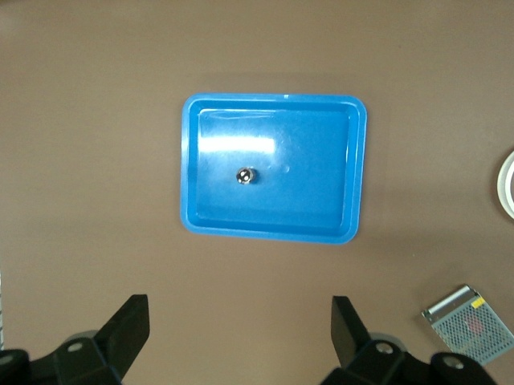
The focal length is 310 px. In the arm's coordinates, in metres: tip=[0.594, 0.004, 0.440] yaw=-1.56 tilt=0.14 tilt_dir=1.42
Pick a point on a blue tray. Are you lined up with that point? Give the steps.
Blue tray: pixel (273, 229)
Where the gripper would land: (285, 212)
Gap right in the image ≈ -0.022 m
Gap up in the image ≈ -0.031 m
Image right, in the arm's axes = (cos(yaw), sin(yaw)) = (cos(-1.56), sin(-1.56)) = (0.011, -1.000)
Image up, in the arm's axes = (-sin(yaw), cos(yaw)) = (1.000, 0.011)
Move = gap right × image right + gap up × image up = -0.022 × (0.011, -1.000) + (-0.031) × (1.000, 0.011) = (-0.031, 0.022) m
New position = tip + move = (0.594, 0.004) + (-0.031, 0.022) = (0.563, 0.026) m
Distance to move = √((-0.031)² + 0.022²) = 0.038 m
Lined up (within 0.02 m)? 0.038 ≥ 0.02, so no
